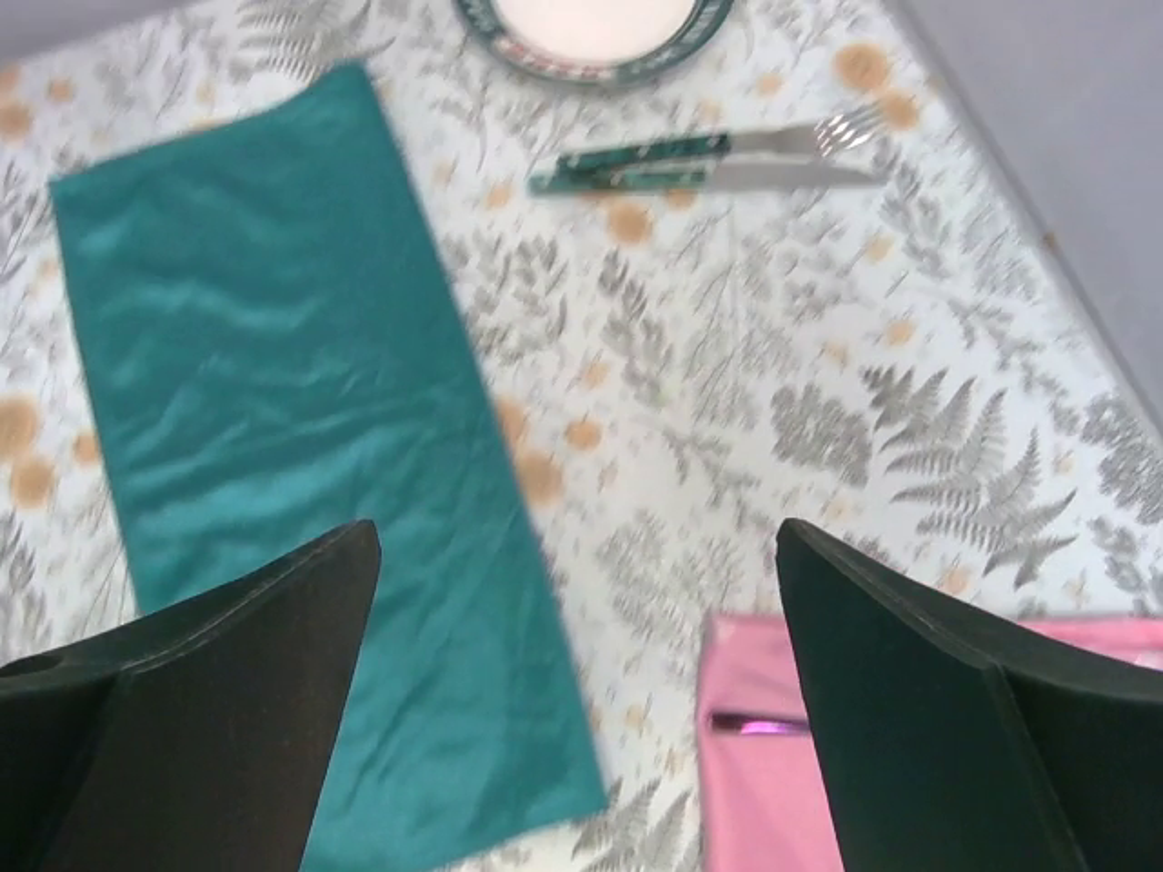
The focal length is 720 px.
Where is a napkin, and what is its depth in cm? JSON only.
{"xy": [280, 367], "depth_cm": 44.4}
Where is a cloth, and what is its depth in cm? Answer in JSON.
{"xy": [765, 800], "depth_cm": 38.6}
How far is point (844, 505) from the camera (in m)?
0.42
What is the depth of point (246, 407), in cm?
43.9
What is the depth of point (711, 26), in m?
0.47
